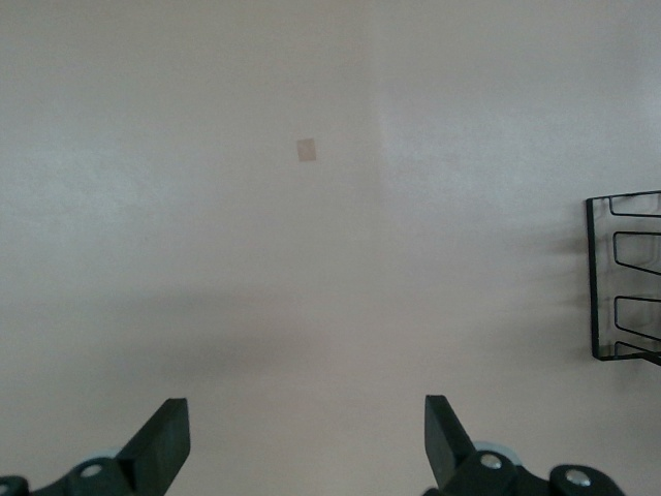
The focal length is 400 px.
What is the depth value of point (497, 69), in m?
0.530
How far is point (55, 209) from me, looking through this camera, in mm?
549
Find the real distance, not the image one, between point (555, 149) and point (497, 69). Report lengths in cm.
13.2
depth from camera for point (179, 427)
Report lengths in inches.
5.6
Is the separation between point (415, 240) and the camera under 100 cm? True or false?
true
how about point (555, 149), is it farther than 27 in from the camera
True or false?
false
